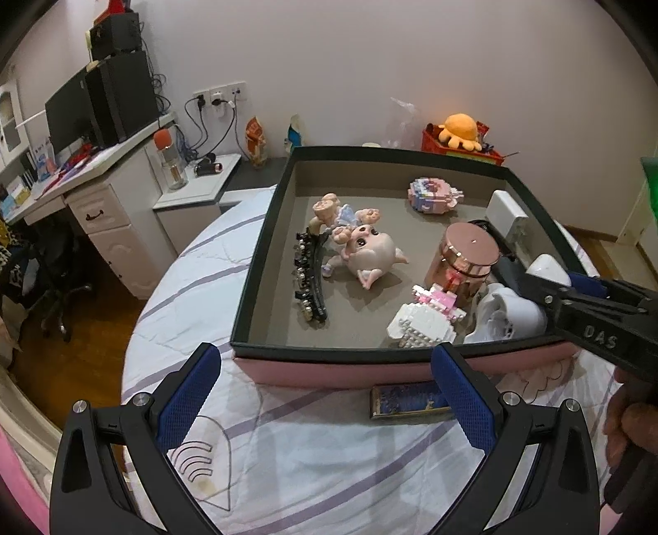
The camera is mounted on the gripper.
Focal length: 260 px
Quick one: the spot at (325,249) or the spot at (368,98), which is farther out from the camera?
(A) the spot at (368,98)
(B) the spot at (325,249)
A

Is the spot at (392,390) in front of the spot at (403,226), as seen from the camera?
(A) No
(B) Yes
B

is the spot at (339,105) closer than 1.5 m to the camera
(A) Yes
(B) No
A

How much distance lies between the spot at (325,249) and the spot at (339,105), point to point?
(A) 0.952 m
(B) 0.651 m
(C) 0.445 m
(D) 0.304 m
A

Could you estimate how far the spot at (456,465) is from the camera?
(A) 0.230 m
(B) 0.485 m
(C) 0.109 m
C

